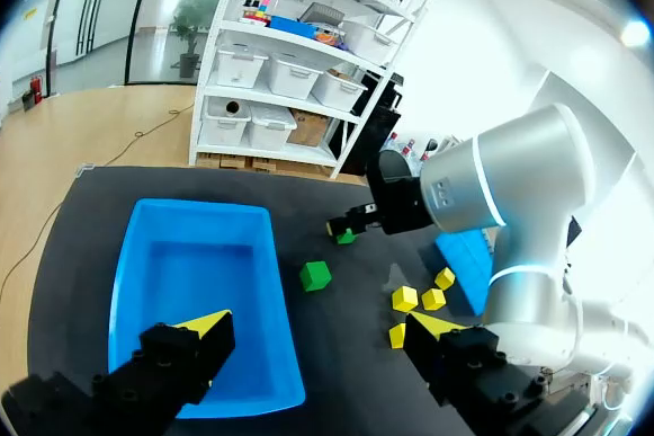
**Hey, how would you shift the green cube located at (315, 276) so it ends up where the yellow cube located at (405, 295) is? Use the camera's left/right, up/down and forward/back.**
right by 5.5 inches, down by 1.6 inches and forward by 1.3 inches

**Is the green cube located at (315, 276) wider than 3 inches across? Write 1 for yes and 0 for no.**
0

